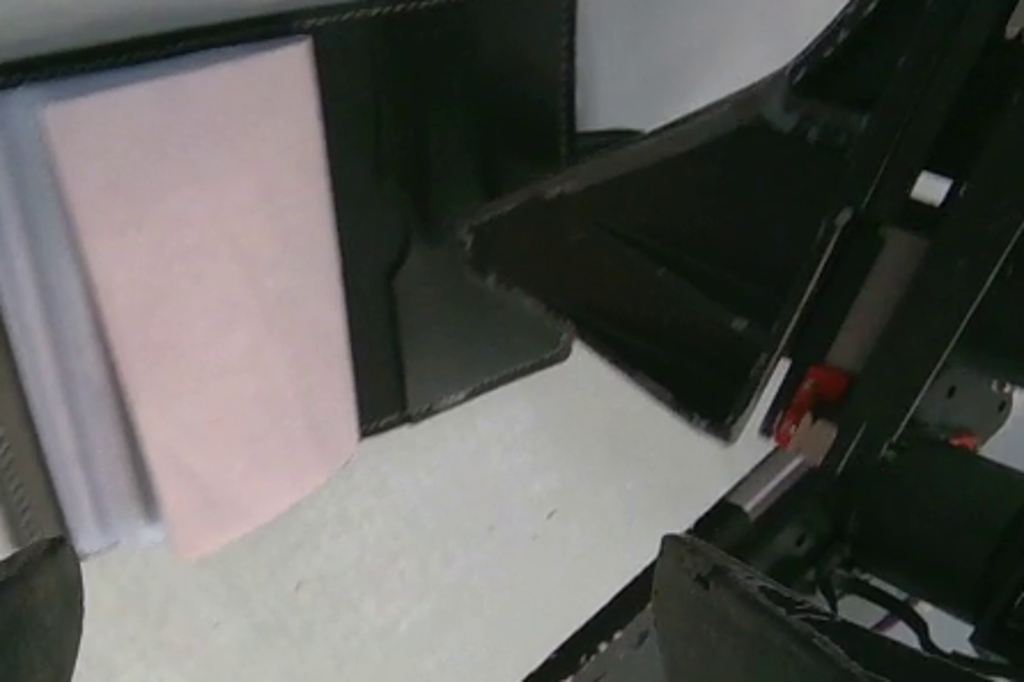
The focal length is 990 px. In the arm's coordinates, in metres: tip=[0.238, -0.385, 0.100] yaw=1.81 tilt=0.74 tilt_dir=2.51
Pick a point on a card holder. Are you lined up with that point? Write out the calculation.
Card holder: pixel (446, 56)
Where the gripper would land, going straight down: (167, 404)
Offset right in the picture ≈ 0.078 m
Offset up in the picture ≈ 0.063 m
Picture right, in the arm's axes = (cos(yaw), sin(yaw)) = (cos(1.81), sin(1.81)) = (-0.237, 0.972)
Picture up, in the arm's axes = (-sin(yaw), cos(yaw)) = (-0.972, -0.237)
Move = offset right × picture right + offset up × picture up = 0.078 × (-0.237, 0.972) + 0.063 × (-0.972, -0.237) = (-0.080, 0.061) m
New position = tip + move = (0.238, -0.385) + (-0.080, 0.061) = (0.158, -0.324) m
Length of the move = √((-0.080)² + 0.061²) = 0.101 m
Lined up (within 0.02 m)? 0.101 ≥ 0.02, so no
